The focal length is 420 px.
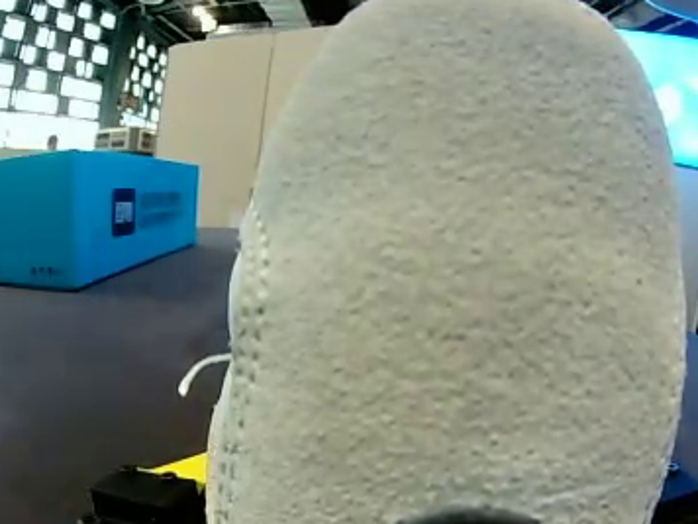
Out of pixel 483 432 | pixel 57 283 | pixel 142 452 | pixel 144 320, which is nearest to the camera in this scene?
pixel 483 432

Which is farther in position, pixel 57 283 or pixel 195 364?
pixel 57 283

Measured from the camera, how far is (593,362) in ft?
0.140

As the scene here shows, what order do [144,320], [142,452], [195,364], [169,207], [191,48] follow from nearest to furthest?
[142,452] < [195,364] < [144,320] < [169,207] < [191,48]

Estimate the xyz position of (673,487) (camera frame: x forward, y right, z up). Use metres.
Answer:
(0.055, 0.064, -0.045)

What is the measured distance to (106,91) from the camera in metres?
5.498

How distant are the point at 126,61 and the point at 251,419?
7.583 meters

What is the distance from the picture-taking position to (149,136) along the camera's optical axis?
3861 millimetres

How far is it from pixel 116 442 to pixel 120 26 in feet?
25.108

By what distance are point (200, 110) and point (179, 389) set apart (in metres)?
2.661

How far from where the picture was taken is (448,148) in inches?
1.88

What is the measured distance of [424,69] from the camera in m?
0.049

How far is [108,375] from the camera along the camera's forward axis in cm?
19.9

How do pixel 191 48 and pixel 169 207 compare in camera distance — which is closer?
pixel 169 207

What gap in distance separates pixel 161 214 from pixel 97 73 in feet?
22.542

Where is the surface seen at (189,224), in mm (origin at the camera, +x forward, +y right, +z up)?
(671, -274, 66)

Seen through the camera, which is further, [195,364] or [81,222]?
[81,222]

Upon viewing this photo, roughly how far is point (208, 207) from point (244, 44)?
1073 mm

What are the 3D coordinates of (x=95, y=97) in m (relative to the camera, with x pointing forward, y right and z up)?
(5.413, -4.164, 2.686)

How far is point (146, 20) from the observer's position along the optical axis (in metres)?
5.734

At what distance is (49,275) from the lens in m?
0.351

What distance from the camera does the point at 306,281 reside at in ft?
0.164
